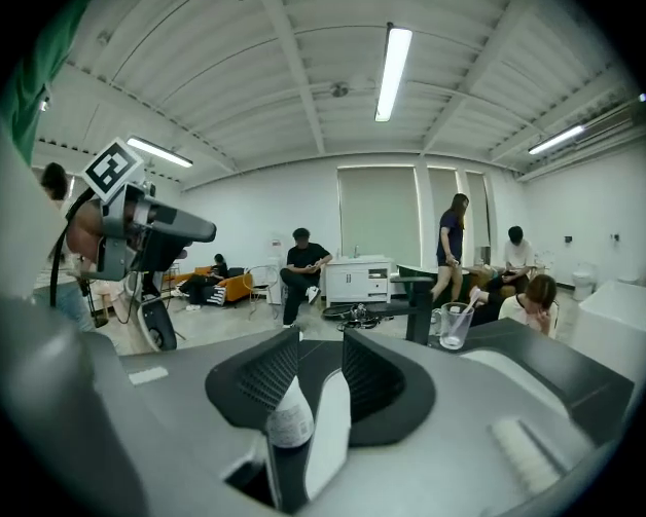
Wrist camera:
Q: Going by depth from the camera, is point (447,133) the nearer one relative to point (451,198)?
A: Yes
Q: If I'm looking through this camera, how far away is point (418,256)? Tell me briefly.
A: Looks like 2.74 metres.
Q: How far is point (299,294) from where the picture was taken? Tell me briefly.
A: 1.86 metres.
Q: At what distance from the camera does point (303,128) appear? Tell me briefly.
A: It's 2.02 metres away.
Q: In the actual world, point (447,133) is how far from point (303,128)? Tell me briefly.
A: Best guess: 2.47 metres.
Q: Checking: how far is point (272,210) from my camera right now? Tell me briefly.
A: About 2.95 metres.
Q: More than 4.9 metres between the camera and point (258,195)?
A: No
